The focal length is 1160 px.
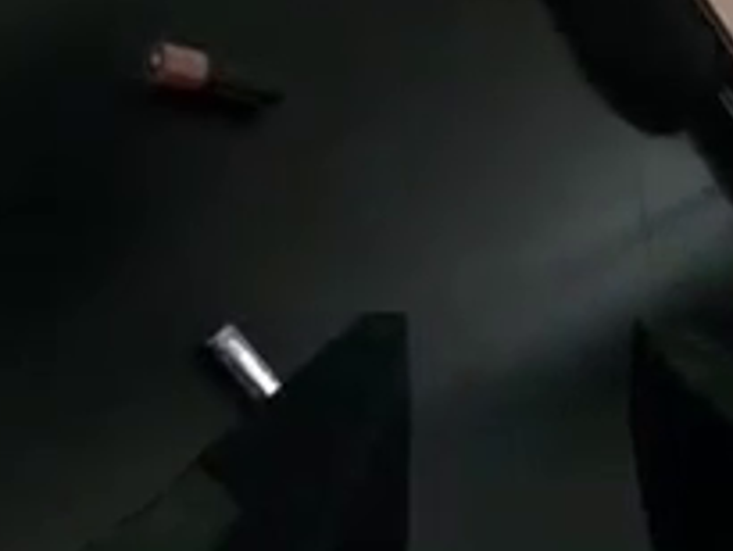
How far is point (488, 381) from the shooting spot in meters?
0.427

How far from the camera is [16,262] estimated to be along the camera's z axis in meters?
0.317

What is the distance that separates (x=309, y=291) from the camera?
386 mm

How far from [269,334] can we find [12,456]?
0.096 m

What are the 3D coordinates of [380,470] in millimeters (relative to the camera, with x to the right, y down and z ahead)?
(1, 14, 83)

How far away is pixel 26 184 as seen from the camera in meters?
0.330

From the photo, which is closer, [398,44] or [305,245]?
[305,245]

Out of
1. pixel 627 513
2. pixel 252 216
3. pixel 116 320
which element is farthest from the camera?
pixel 627 513

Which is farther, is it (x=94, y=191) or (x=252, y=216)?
(x=252, y=216)

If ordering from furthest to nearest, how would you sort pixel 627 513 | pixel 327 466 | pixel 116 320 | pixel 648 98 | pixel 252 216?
pixel 627 513 → pixel 252 216 → pixel 116 320 → pixel 648 98 → pixel 327 466

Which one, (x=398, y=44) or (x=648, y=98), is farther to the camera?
(x=398, y=44)

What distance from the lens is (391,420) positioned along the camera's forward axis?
0.287 ft

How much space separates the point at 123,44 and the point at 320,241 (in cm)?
9.3

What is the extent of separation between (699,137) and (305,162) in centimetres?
30.9

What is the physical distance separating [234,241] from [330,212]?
48mm

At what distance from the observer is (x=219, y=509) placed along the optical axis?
7.0 centimetres

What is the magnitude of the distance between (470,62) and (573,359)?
0.460 ft

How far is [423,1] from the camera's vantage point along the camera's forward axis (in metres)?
0.506

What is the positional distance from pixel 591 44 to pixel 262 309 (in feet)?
0.455

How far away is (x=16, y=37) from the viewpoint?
348mm

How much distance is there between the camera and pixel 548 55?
564mm

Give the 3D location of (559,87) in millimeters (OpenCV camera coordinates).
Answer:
(95, -92, 558)

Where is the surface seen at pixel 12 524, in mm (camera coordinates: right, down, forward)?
(-85, 59, 288)
